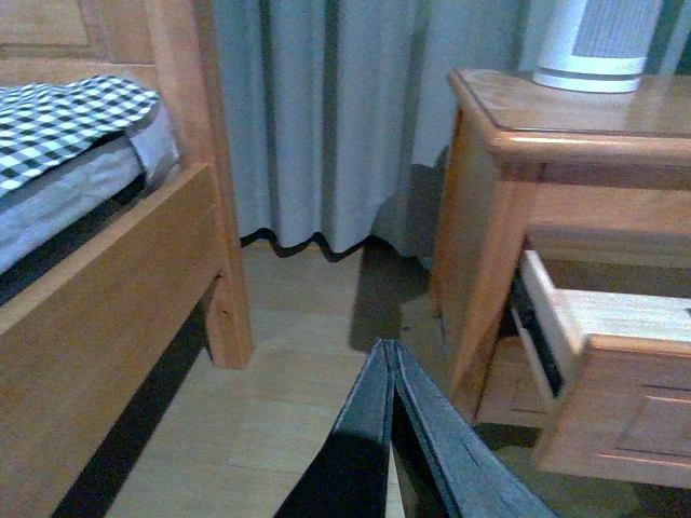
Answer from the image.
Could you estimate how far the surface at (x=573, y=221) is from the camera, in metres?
0.418 metres.
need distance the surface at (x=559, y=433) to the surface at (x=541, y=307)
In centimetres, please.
Roughly 10.9 centimetres in a straight line.
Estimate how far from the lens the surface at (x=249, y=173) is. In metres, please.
About 1.054 metres.
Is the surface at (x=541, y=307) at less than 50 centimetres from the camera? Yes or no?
Yes
